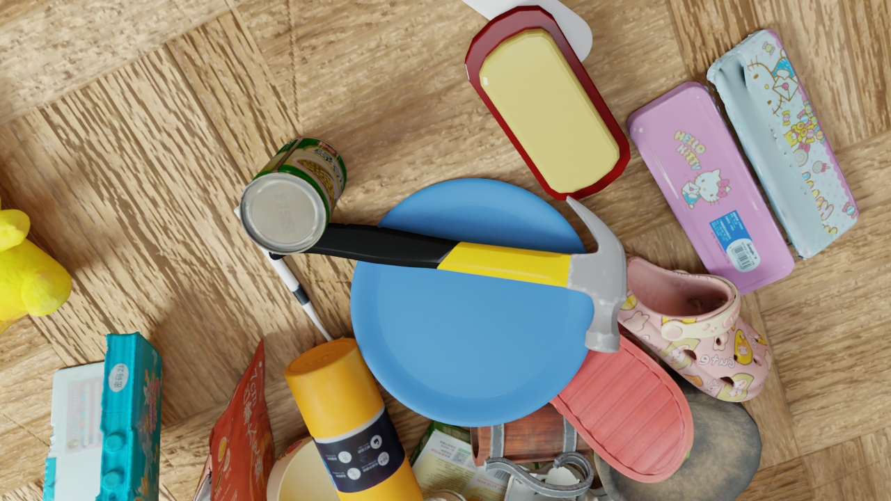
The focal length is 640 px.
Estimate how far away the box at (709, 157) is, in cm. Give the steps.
Edges: (711, 65), (818, 253)
True span across the line of sight: about 19.5 cm
Apparent span = sqrt((818 - 711)^2 + (253 - 65)^2) = 216 px
Depth = focal length * true span / apparent span = 640 * 19.5 / 216 = 57.8 cm
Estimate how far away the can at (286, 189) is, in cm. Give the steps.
Edges: (336, 151), (255, 243)
True span across the line of sight: about 10.2 cm
Apparent span = sqrt((336 - 255)^2 + (243 - 151)^2) = 123 px
Depth = focal length * true span / apparent span = 640 * 10.2 / 123 = 53.1 cm
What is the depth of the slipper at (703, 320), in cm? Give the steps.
Edges: (627, 259), (767, 377)
True span across the line of sight: about 16.9 cm
Apparent span = sqrt((767 - 627)^2 + (377 - 259)^2) = 183 px
Depth = focal length * true span / apparent span = 640 * 16.9 / 183 = 59.1 cm
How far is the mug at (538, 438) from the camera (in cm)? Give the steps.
Edges: (472, 448), (588, 445)
True span across the line of sight: about 11.6 cm
Apparent span = sqrt((588 - 472)^2 + (448 - 445)^2) = 116 px
Depth = focal length * true span / apparent span = 640 * 11.6 / 116 = 64.0 cm
